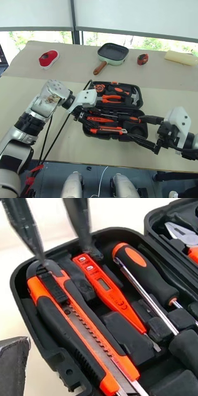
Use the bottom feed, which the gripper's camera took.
Quick one: is the slim orange tester screwdriver at (102, 289) under 4.4cm wide?
Yes.
Which is farther out, the orange utility knife at (81, 339) or the slim orange tester screwdriver at (102, 289)?
slim orange tester screwdriver
